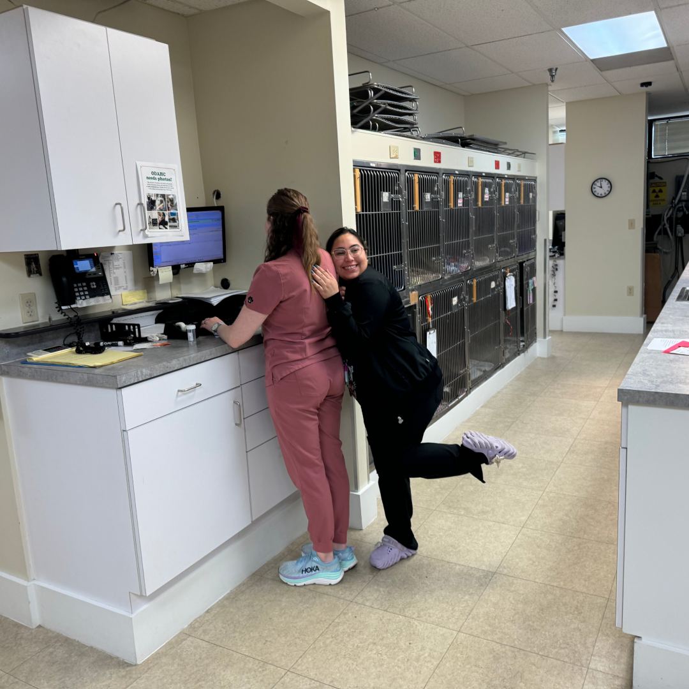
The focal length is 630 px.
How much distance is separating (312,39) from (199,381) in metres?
1.56

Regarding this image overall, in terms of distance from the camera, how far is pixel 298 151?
2.86 meters

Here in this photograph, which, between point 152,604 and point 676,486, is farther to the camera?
point 152,604

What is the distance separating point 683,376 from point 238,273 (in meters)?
2.07

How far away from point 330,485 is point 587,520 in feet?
4.32

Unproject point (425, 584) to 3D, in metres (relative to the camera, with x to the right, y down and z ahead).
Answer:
(0.33, 0.98, 2.57)

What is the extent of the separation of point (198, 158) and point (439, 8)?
64.5 inches

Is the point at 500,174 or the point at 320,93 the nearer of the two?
the point at 320,93

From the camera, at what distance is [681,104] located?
293 inches

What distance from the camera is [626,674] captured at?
79.3 inches

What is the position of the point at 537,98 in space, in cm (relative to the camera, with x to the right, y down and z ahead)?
(180, -230, 589)

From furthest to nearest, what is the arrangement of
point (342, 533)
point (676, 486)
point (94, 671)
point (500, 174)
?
point (500, 174), point (342, 533), point (94, 671), point (676, 486)

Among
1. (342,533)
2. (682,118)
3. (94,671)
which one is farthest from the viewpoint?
(682,118)

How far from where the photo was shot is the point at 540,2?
3.54 m

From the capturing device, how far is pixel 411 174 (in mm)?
3637

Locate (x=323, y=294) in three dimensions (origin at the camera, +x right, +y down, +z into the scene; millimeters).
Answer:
(-81, -190, 2395)

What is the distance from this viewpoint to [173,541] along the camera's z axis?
225cm

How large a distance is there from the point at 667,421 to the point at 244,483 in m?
1.59

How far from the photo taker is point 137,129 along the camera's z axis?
2.39m

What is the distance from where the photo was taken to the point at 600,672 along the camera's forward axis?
2.03 m

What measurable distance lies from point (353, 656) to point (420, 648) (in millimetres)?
234

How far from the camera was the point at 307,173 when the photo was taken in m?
2.85

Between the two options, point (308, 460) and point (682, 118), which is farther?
point (682, 118)
